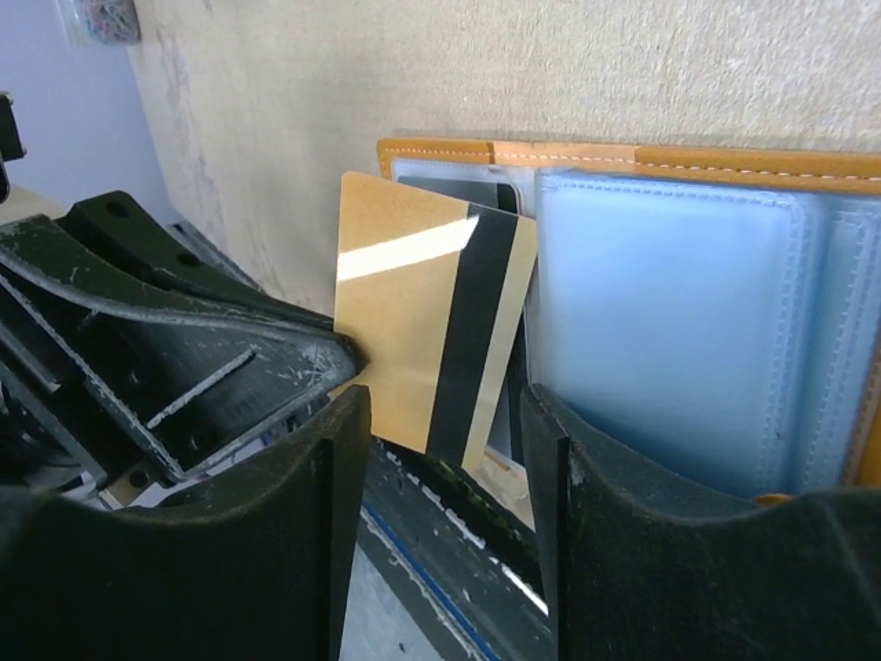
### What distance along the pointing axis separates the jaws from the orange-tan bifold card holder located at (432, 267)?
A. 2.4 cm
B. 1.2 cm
A.

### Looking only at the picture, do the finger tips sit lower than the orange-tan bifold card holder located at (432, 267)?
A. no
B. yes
B.

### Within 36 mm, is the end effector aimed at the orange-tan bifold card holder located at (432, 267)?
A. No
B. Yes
B.

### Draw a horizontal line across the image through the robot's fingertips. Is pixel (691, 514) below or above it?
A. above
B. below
B.

